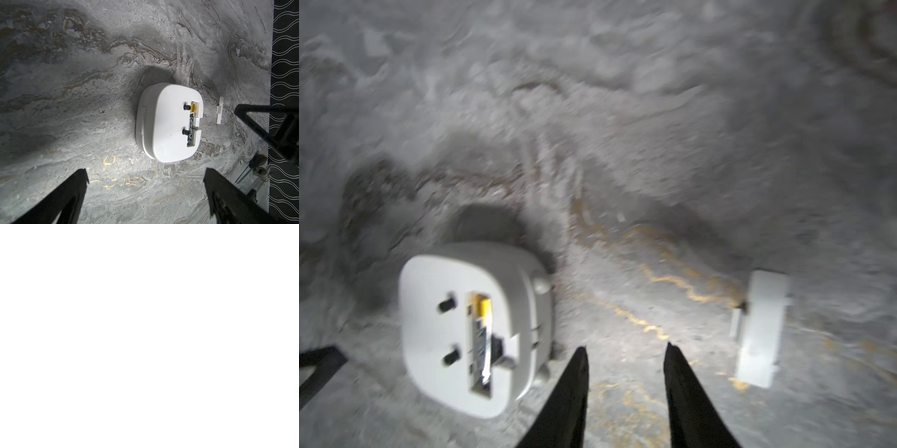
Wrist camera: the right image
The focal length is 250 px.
| the black battery at column 482, row 341 forward offset from the jaw tips along the tool axis | 38mm. |
| the black battery at column 482, row 341 horizontal offset from tool tip | 86mm left. |
